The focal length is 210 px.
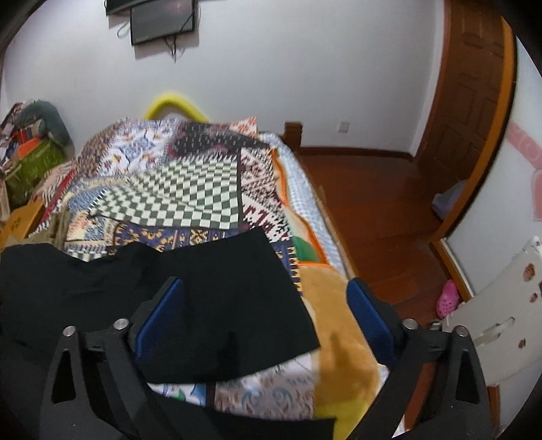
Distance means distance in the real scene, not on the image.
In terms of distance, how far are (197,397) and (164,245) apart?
0.207 meters

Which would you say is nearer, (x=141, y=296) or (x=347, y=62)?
(x=141, y=296)

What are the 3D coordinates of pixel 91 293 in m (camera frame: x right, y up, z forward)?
(-0.201, -0.079, 0.170)

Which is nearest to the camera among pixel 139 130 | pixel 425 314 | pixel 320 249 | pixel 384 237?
pixel 320 249

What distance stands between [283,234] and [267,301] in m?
0.102

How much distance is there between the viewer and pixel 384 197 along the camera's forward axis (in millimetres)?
1235

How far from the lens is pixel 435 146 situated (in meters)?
1.261

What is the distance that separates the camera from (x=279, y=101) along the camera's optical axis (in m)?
1.233

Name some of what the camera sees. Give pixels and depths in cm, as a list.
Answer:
- tan blanket (342,332): 20.7 cm
- wooden floor (373,210): 114.4 cm

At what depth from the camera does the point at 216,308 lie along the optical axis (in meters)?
0.210

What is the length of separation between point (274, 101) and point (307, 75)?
0.298 m

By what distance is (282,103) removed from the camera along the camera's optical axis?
124.7cm

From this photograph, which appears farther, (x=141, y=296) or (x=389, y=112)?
(x=389, y=112)

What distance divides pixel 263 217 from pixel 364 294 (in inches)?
9.25

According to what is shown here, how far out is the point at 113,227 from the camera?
25.8 cm

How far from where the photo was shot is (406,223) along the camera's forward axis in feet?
3.516

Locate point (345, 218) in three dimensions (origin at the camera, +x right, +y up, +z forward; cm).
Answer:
(44.2, 3.3, 109.5)

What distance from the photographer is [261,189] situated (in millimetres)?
368
